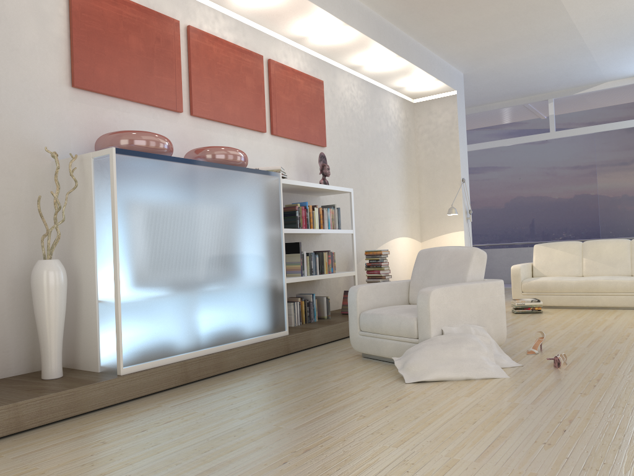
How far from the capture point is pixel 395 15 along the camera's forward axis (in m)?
6.43

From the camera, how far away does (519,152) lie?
1511 cm

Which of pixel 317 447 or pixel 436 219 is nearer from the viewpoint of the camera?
pixel 317 447

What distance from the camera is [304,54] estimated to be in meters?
6.34

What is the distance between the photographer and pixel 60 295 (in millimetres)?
3336

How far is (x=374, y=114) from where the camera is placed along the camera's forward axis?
302 inches

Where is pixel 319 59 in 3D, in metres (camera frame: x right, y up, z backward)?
(0.03, 2.13, -6.58)

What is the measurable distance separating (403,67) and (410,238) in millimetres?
2555

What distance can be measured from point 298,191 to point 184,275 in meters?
2.27

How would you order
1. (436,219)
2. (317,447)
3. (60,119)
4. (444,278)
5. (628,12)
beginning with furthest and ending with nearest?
1. (436,219)
2. (628,12)
3. (444,278)
4. (60,119)
5. (317,447)

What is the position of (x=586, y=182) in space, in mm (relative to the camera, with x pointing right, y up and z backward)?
(7483, 1541, -15274)

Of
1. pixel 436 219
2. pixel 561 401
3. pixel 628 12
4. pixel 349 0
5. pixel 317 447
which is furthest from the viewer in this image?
pixel 436 219

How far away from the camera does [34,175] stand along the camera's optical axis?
144 inches

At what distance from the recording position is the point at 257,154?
5552 millimetres

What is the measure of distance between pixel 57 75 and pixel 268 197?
1781mm

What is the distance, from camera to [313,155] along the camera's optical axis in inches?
251

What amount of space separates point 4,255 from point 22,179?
51cm

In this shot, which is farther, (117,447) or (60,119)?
(60,119)

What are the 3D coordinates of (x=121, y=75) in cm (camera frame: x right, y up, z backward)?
(-150, 125, -422)

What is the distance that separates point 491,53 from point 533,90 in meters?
2.43

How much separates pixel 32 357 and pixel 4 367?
0.18 meters

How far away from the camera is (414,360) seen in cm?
358

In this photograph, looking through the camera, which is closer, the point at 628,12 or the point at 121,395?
the point at 121,395
